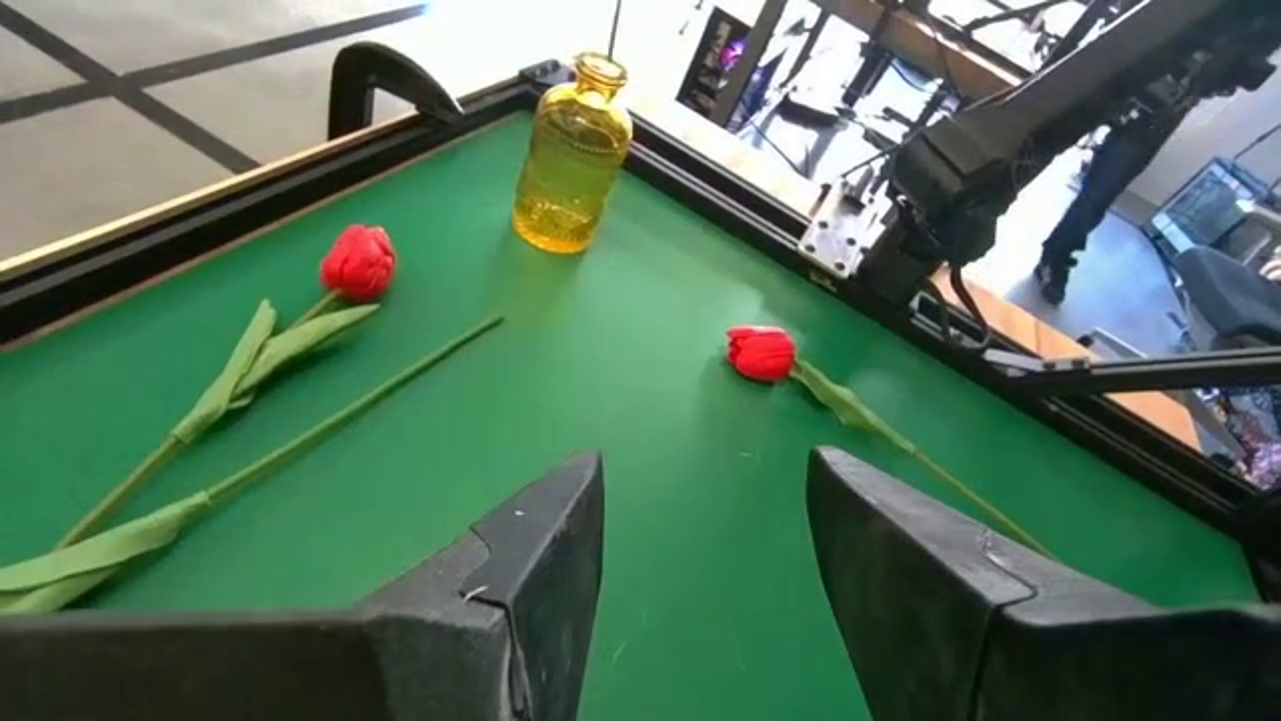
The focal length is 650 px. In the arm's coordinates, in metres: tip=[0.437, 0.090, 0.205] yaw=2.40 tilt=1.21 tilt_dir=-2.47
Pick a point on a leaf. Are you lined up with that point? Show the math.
Leaf: pixel (207, 411)
Where the gripper would land, going straight down: below the image
Gap right in the image ≈ -0.147 m
Gap up in the image ≈ 0.128 m
Image right, in the arm's axes = (cos(yaw), sin(yaw)) = (cos(2.40), sin(2.40)) = (-0.737, 0.675)
Image up, in the arm's axes = (-sin(yaw), cos(yaw)) = (-0.675, -0.737)
Move = gap right · image right + gap up · image up = -0.147 · (-0.737, 0.675) + 0.128 · (-0.675, -0.737) = (0.022, -0.194) m
Target = tip + move = (0.437, 0.090) + (0.022, -0.194) = (0.459, -0.104) m
Length of the move = √(0.022² + (-0.194)²) = 0.195 m
Lined up (within 0.02 m)? 0.195 ≥ 0.02, so no
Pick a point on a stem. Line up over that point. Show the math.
Stem: pixel (367, 401)
Where the gripper would land, going straight down: below the image
Gap right in the image ≈ -0.088 m
Gap up in the image ≈ 0.161 m
Image right, in the arm's axes = (cos(yaw), sin(yaw)) = (cos(2.40), sin(2.40)) = (-0.737, 0.675)
Image up, in the arm's axes = (-sin(yaw), cos(yaw)) = (-0.675, -0.737)
Move = gap right · image right + gap up · image up = -0.088 · (-0.737, 0.675) + 0.161 · (-0.675, -0.737) = (-0.044, -0.178) m
Target = tip + move = (0.437, 0.090) + (-0.044, -0.178) = (0.393, -0.088) m
Length of the move = √((-0.044)² + (-0.178)²) = 0.183 m
Already lined up (within 0.02 m)? 0.183 ≥ 0.02, so no
